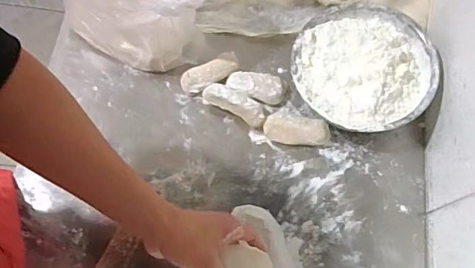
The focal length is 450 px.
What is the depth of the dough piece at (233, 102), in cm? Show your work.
Endpoints: (204, 88), (265, 119)
Physical span ≈ 10.3 cm
Apparent span = √((265 - 204)² + (119 - 88)²) = 68 px
Distance = focal length · physical span / apparent span = 450 · 10.3 / 68 = 68.2 cm
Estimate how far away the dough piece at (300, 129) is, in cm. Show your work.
Endpoints: (262, 125), (330, 136)
Physical span ≈ 10.2 cm
Apparent span = √((330 - 262)² + (136 - 125)²) = 69 px
Distance = focal length · physical span / apparent span = 450 · 10.2 / 69 = 66.5 cm
